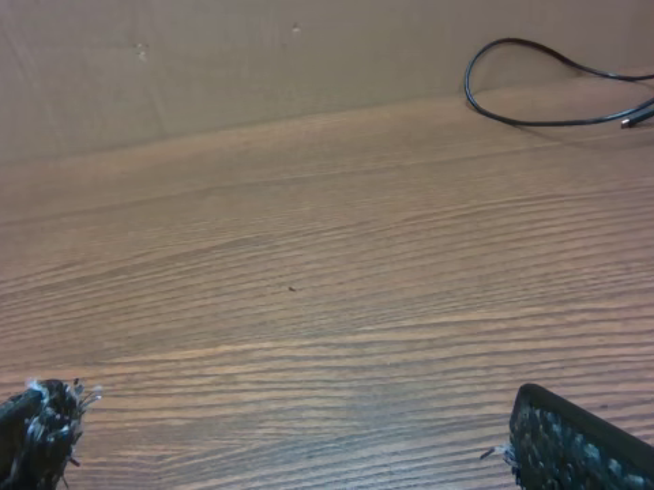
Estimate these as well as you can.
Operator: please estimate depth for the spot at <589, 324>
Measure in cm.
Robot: 28.6
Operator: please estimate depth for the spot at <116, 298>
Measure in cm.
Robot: 34.7
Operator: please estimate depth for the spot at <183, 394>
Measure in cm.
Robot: 27.3
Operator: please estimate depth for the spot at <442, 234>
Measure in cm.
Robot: 36.9
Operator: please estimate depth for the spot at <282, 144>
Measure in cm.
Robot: 53.0
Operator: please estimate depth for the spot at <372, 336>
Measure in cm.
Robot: 29.4
